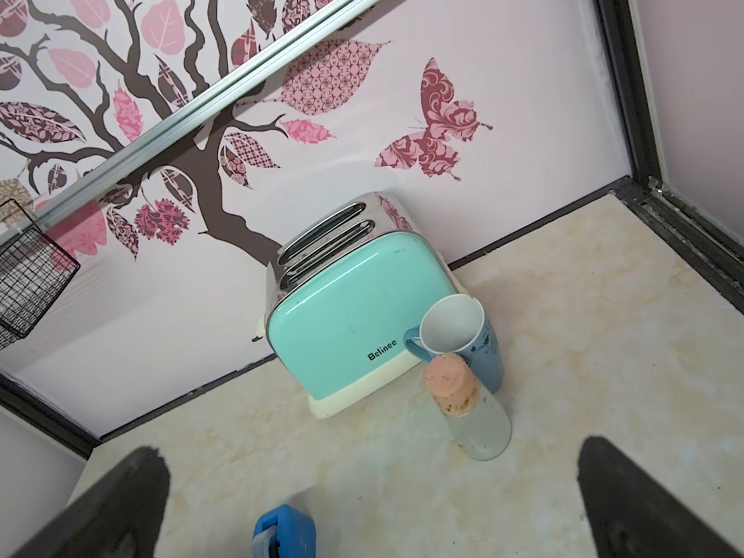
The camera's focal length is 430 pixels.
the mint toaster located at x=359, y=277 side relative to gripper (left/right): Left.
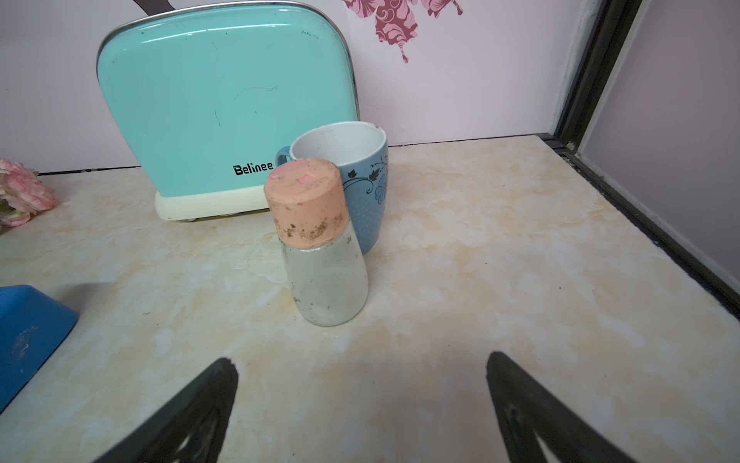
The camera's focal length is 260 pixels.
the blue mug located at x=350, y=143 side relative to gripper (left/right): Left.
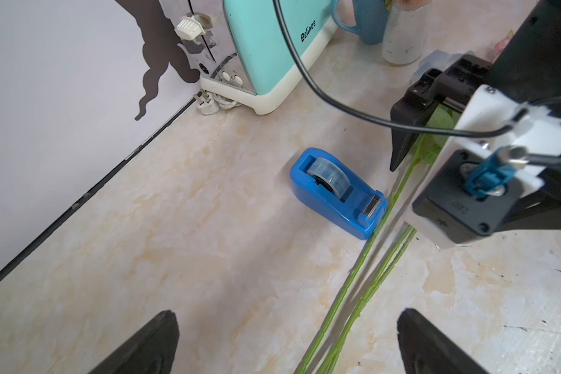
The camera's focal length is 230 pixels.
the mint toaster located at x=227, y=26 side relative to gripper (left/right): Left.
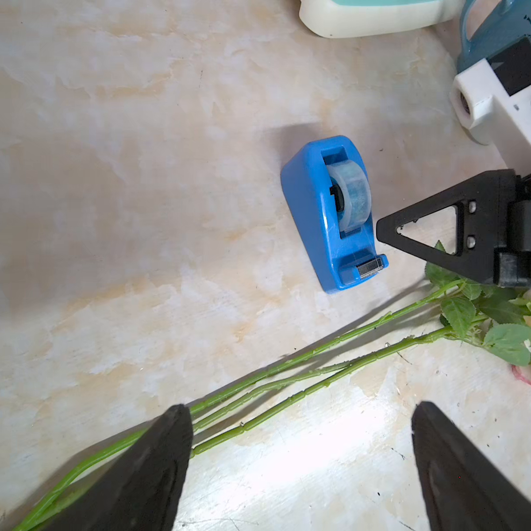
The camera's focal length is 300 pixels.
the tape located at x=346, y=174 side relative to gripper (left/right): Right.
